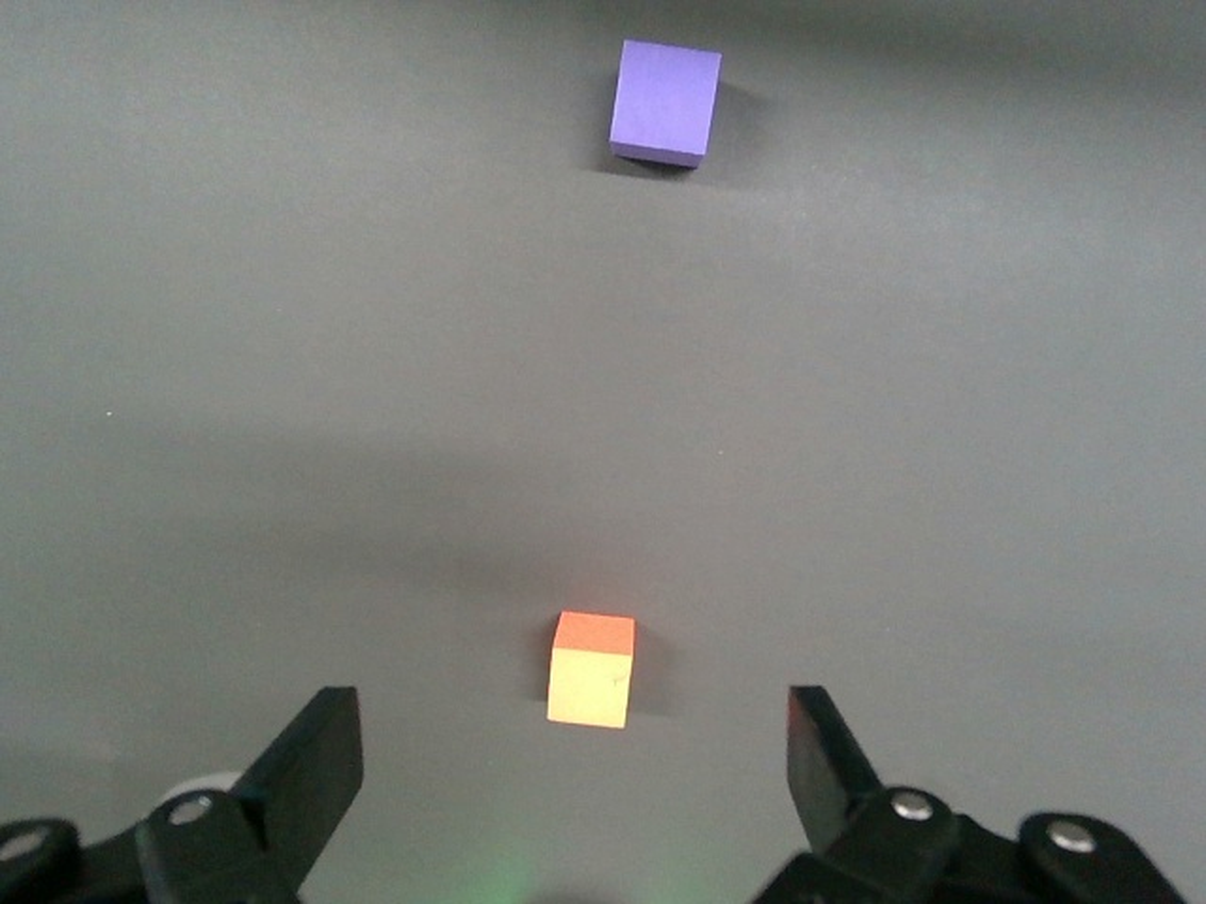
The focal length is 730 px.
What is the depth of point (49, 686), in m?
0.640
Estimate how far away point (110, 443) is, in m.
0.584
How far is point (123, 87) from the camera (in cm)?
51.9
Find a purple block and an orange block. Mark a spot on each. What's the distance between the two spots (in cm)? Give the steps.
Purple block: at (668, 83), depth ≈ 45.0 cm
Orange block: at (592, 645), depth ≈ 55.9 cm
Difference across the image ≈ 38.0 cm
Depth difference = 55.9 - 45.0 = 10.9 cm
Total distance = √(difference across the image² + depth difference²) = √(38.0² + 10.9²) = 39.5 cm
